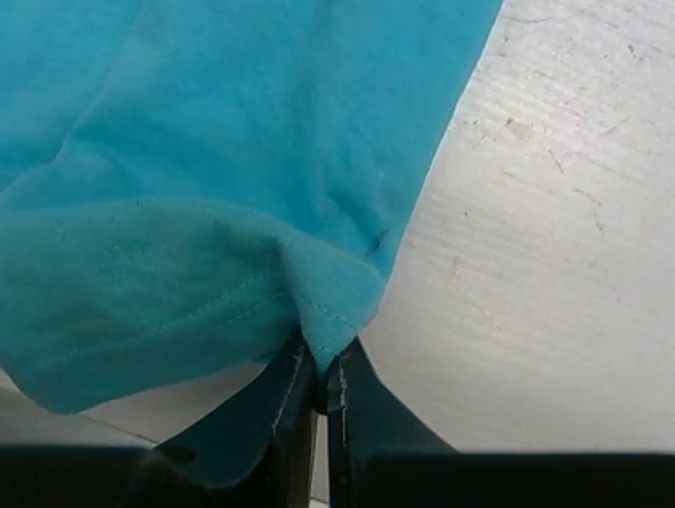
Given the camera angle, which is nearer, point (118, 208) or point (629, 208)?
point (118, 208)

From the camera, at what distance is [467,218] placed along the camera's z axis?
0.622 feet

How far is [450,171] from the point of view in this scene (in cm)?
18.7

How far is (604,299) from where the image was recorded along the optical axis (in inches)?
7.60

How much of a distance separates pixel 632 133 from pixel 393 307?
3.46 inches

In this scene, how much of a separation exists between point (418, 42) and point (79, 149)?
97mm

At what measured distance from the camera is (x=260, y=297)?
0.147 metres

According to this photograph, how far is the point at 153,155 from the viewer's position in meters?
0.176

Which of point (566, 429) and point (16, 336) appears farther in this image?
point (566, 429)

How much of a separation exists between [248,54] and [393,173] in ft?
0.168

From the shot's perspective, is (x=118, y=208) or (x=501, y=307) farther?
(x=501, y=307)

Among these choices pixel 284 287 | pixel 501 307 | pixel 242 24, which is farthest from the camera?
pixel 501 307

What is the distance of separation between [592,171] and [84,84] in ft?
0.486

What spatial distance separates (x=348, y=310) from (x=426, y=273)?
5.8 centimetres

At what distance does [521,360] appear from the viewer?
0.196 metres

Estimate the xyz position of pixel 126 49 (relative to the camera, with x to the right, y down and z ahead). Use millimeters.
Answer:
(-57, -55, 174)

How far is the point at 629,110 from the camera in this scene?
0.184 metres

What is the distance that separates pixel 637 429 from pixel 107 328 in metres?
0.164

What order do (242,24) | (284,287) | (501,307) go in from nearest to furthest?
(284,287)
(242,24)
(501,307)

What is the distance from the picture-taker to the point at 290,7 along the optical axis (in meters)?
0.173

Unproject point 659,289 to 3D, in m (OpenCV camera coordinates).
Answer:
(0.100, 0.011, 0.192)

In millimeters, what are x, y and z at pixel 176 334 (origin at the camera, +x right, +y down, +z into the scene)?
(-39, 20, 153)

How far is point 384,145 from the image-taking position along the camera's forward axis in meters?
0.175
